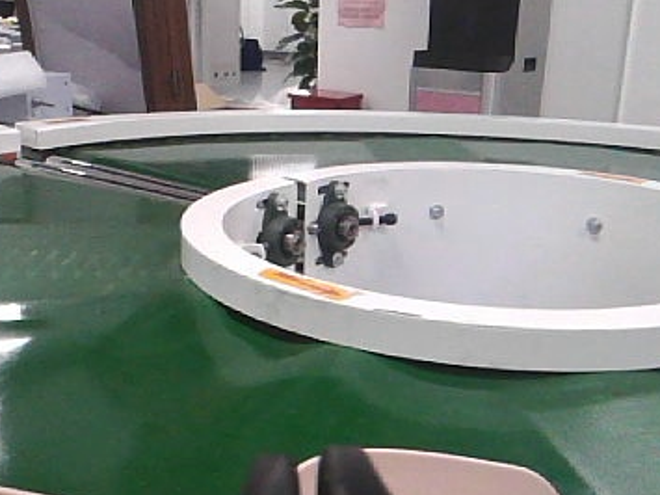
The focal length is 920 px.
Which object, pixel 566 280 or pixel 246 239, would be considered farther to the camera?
pixel 566 280

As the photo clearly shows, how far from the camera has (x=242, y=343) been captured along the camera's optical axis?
66.2 centimetres

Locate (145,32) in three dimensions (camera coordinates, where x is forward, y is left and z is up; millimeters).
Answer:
(1952, 391, 453)

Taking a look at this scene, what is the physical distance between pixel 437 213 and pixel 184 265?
1.569 feet

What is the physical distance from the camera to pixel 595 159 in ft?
5.045

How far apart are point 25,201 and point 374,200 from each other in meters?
0.419

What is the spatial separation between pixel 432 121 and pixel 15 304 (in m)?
1.138

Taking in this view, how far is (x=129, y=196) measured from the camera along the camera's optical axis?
1113mm

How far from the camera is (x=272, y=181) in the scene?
103.3 cm

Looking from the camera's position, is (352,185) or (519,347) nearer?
(519,347)

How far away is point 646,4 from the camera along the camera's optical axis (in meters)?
3.635

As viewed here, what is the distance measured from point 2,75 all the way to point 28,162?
1.655 feet

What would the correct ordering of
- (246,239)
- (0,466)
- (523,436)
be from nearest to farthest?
(0,466) < (523,436) < (246,239)

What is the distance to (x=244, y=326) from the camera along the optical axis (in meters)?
0.695

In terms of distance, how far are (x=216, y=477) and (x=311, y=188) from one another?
2.041 feet

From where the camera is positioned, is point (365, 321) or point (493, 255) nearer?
point (365, 321)

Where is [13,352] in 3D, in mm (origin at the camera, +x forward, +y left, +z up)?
(630, 220, -73)

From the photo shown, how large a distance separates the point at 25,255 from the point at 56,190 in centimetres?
29.7

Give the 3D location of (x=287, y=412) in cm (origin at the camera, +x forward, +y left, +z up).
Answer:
(55.9, 2.7, -10.1)

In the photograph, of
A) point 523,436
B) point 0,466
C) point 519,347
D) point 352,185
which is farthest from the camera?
point 352,185

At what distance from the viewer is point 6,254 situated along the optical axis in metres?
0.855

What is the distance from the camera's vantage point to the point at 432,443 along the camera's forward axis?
0.529 meters

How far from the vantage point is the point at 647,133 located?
5.395 ft
